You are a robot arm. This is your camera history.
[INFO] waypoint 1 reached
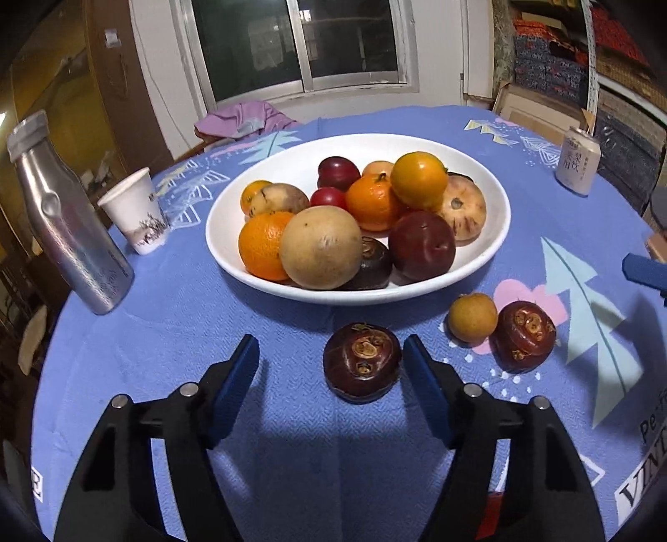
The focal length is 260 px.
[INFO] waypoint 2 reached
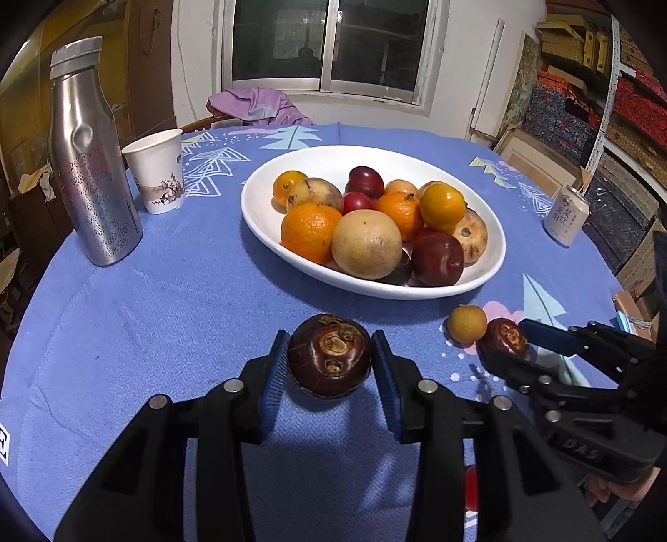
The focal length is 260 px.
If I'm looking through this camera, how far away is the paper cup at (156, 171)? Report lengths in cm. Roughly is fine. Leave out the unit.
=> 20
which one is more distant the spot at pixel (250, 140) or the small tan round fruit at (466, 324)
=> spot at pixel (250, 140)
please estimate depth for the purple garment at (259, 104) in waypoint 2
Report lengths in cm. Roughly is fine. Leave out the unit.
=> 84
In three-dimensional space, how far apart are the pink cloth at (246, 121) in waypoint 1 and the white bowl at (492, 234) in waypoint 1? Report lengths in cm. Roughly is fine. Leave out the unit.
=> 102
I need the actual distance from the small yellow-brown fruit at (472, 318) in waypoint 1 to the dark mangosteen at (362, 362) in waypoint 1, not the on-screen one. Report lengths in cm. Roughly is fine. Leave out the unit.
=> 6
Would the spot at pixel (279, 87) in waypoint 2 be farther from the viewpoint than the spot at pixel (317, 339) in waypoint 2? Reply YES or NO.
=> YES.
